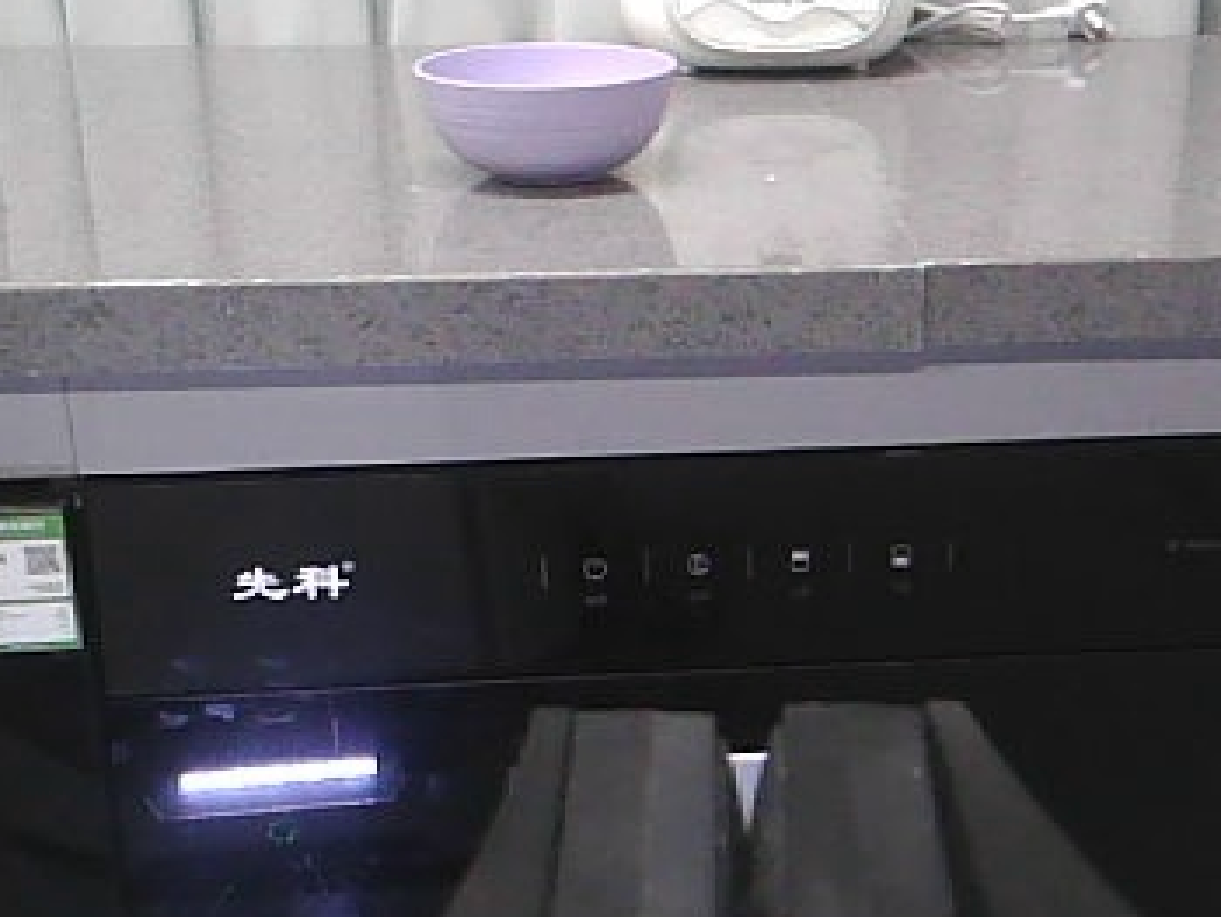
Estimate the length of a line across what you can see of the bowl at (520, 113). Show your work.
Actual size ≈ 11.4 cm
Edges: (430, 113), (661, 113)
Apparent size = 661 - 430 = 231 px
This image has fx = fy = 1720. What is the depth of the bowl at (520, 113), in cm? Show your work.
Distance = focal length × actual size / apparent size = 1720 × 11.4 / 231 = 84.9 cm
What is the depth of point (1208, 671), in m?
0.842
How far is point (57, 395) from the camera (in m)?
0.744
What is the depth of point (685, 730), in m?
0.109
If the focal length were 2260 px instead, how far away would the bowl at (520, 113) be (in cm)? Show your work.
Distance = focal length × actual size / apparent size = 2260 × 11.4 / 231 = 111.5 cm
